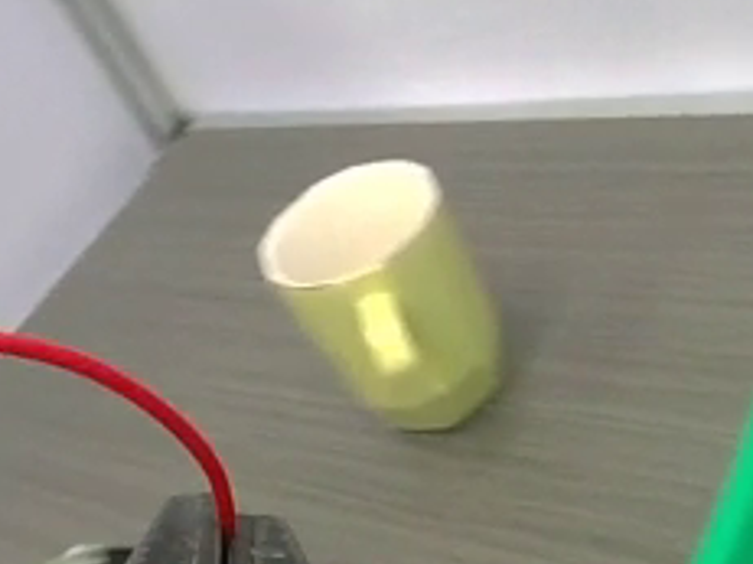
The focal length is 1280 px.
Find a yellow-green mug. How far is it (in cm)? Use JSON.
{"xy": [383, 226], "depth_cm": 57.7}
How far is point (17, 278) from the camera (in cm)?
95.9
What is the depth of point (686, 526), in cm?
50.2
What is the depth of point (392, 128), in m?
0.825
